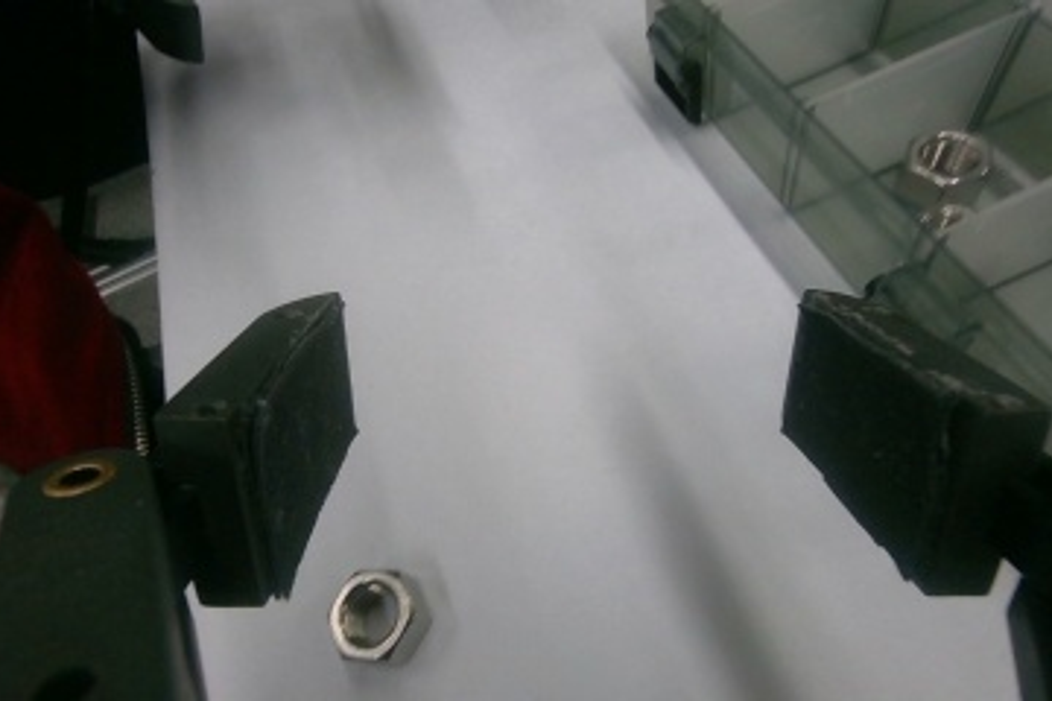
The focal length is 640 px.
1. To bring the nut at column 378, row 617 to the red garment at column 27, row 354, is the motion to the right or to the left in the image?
left
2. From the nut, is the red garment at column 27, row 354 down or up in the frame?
up
